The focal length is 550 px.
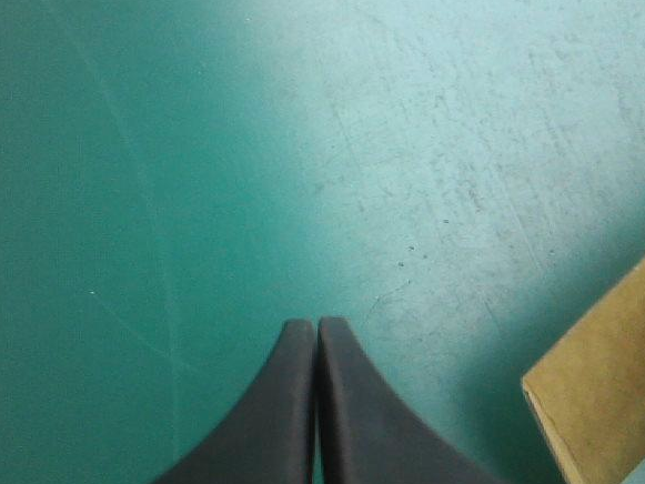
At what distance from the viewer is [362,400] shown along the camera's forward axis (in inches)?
3.33

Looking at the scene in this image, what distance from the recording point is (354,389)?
0.09m

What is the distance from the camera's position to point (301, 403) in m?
0.09

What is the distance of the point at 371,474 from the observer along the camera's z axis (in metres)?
0.07

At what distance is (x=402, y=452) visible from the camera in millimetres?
71

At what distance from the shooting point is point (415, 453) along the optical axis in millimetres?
71

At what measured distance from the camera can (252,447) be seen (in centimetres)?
7.2
